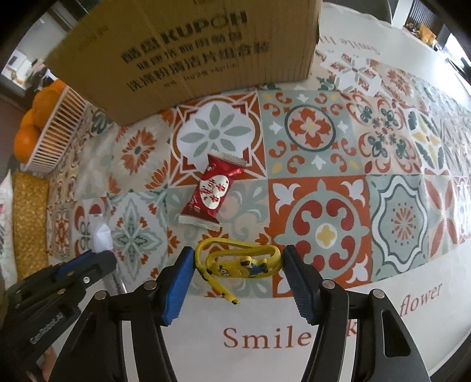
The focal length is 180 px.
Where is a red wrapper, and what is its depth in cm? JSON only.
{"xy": [200, 211], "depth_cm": 13.7}
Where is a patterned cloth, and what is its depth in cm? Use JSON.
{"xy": [357, 154], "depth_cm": 14.1}
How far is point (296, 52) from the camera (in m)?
0.116
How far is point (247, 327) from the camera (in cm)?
13.3
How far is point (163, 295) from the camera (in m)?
0.069
